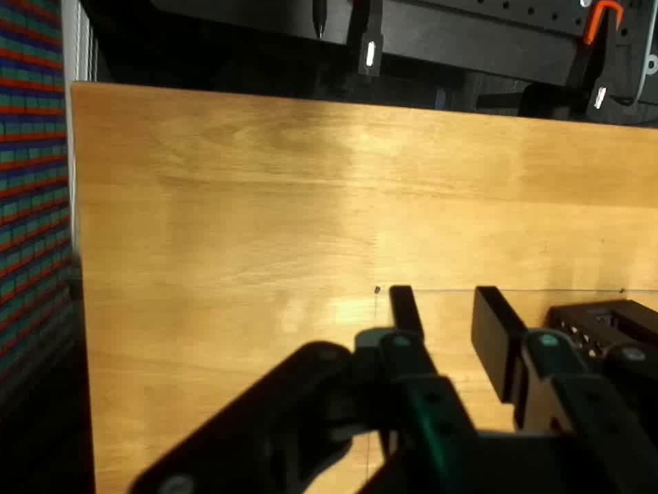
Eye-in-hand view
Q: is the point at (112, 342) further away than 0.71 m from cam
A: no
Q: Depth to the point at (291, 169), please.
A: Estimated at 37.2 cm.
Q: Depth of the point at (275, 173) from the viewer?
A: I'd estimate 37.1 cm.
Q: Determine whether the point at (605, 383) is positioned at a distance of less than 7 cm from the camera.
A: no
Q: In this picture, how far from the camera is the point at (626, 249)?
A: Estimated at 43.0 cm.
